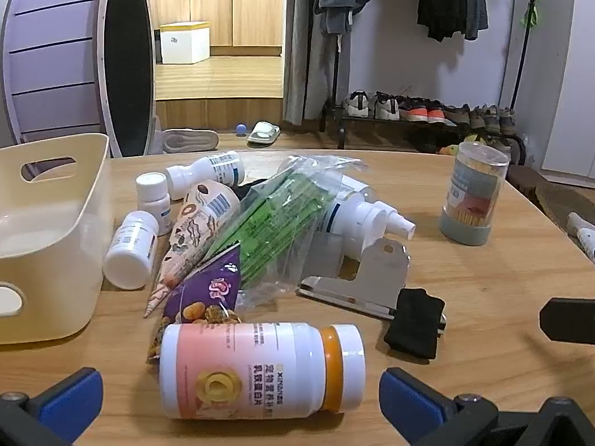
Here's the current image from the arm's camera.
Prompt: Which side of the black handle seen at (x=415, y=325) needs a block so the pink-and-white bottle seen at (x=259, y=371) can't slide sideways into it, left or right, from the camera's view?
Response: left

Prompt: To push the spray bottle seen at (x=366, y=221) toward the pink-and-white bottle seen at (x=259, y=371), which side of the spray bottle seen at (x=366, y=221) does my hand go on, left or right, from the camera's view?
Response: right

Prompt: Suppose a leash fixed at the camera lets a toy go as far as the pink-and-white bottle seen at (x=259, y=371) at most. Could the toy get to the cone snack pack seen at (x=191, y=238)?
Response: no

